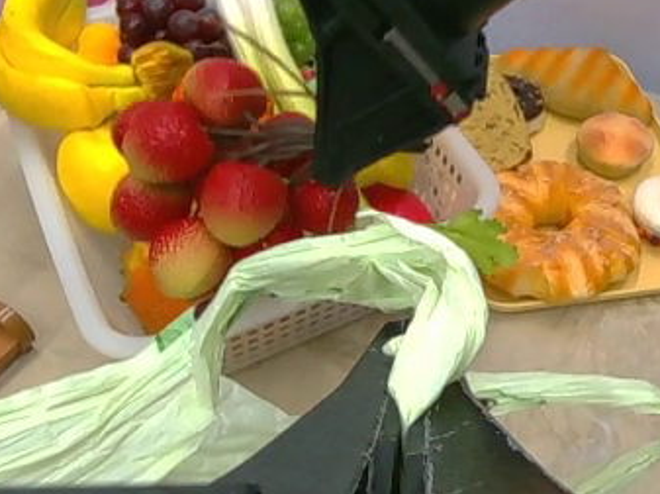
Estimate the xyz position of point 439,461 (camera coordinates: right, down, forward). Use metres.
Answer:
(0.013, 0.025, 0.089)

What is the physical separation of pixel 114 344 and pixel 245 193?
126 mm

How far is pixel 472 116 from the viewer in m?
0.630

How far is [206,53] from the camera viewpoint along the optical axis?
0.551m

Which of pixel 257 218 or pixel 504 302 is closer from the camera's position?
pixel 257 218

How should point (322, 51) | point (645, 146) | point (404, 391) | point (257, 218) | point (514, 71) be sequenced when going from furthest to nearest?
point (514, 71)
point (645, 146)
point (257, 218)
point (322, 51)
point (404, 391)

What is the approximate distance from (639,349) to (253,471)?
489 millimetres

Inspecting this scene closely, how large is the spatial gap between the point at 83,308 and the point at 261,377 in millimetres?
132

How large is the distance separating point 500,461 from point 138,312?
408 millimetres

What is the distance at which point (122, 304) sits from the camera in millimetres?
474

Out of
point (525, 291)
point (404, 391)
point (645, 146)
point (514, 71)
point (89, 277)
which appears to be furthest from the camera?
point (514, 71)

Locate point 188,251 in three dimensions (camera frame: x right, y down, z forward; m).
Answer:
(-0.064, 0.002, 0.370)

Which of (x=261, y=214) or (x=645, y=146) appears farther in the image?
(x=645, y=146)

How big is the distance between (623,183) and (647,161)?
4.2cm

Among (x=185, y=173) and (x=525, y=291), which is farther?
(x=525, y=291)

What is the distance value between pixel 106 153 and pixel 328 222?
180 millimetres

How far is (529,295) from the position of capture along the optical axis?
0.530 m

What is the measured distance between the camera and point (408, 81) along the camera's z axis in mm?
305

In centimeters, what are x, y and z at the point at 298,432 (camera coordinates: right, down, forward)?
(-0.4, 2.3, 10.0)

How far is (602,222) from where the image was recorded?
54.2cm

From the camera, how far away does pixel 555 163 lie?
597 millimetres

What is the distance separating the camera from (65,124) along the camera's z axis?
1.682 feet

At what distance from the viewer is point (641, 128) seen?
622 mm
